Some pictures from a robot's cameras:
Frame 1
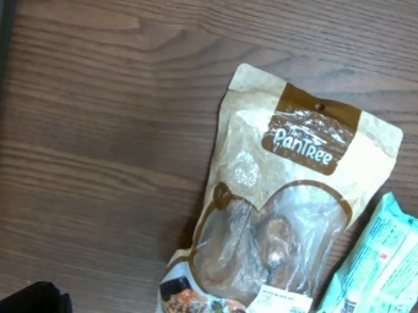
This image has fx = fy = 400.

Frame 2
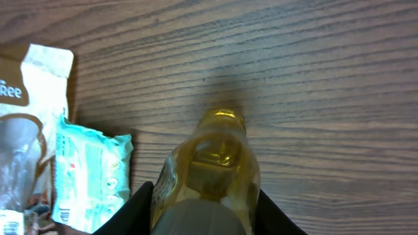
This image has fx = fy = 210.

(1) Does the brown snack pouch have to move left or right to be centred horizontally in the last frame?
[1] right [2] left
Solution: [1] right
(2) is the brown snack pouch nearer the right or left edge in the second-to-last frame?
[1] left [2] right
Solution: [2] right
